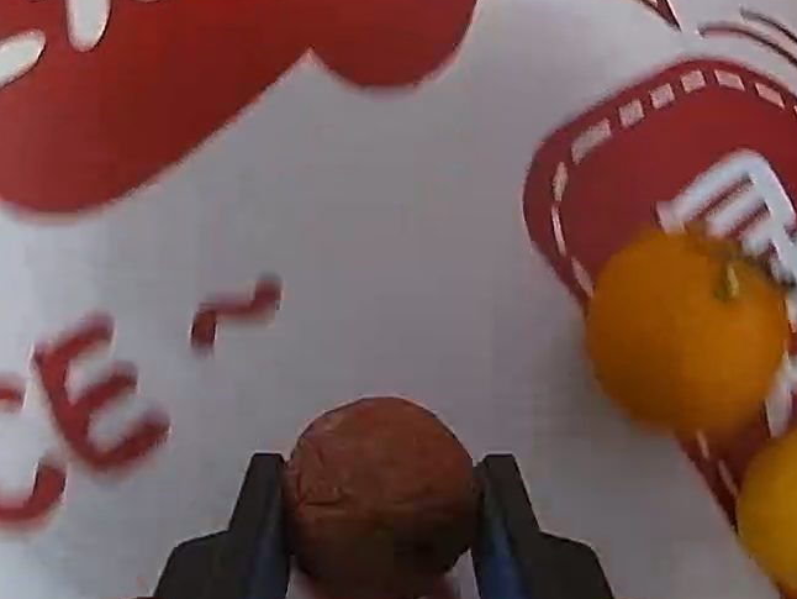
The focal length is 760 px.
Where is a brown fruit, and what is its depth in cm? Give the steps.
Location: (379, 518)
Edges: (290, 519), (477, 484)
Apparent span = sqrt((477 - 290)^2 + (519 - 484)^2) = 190 px
Actual span: about 2.8 cm
Depth = focal length * actual span / apparent span = 760 * 2.8 / 190 = 11.2 cm
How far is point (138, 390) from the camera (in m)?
0.146
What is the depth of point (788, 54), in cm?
18.2
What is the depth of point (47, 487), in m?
0.138
